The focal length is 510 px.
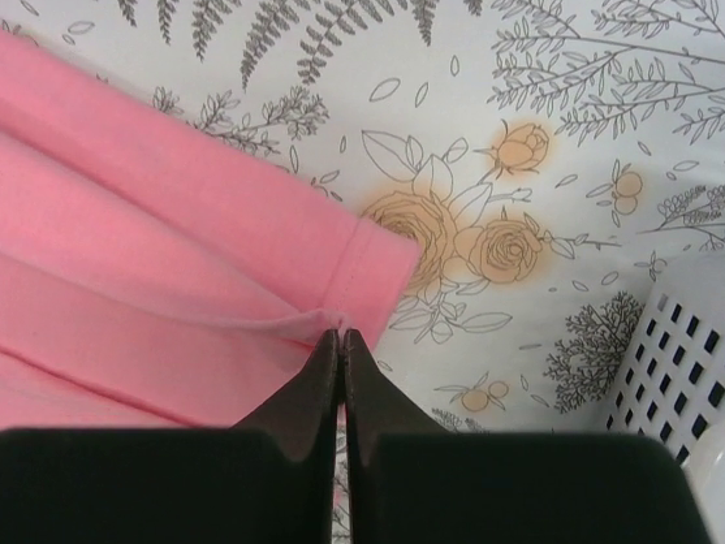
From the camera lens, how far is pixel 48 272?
16.5 centimetres

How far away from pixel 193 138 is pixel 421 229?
9.1 centimetres

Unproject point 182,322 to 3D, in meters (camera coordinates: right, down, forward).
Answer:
(-0.060, 0.017, 0.170)

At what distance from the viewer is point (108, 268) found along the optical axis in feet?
0.54

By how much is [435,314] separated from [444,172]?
2.25 inches

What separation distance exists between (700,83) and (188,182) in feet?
0.62

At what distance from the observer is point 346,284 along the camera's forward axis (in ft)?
0.60

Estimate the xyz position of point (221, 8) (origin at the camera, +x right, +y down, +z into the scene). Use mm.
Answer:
(-49, -92, 175)

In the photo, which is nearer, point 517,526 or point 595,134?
point 517,526

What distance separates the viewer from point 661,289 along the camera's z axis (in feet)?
0.63

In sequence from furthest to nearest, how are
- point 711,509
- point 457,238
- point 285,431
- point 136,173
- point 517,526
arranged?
point 457,238, point 136,173, point 711,509, point 285,431, point 517,526

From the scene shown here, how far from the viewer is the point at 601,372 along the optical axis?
0.724 ft

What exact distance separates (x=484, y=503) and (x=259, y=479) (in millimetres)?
16

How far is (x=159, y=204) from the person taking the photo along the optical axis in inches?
7.01

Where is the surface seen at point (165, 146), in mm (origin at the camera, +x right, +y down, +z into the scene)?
(-70, -44, 178)

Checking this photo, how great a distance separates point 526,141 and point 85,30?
0.536ft

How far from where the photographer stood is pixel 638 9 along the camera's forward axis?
0.592 feet

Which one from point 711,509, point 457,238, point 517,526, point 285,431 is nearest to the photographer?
point 517,526

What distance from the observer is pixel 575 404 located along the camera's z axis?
0.738 feet

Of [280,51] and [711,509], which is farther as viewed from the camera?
[280,51]

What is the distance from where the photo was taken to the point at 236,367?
0.17 m

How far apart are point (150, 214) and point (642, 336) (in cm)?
18.7

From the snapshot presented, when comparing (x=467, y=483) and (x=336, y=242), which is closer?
(x=467, y=483)
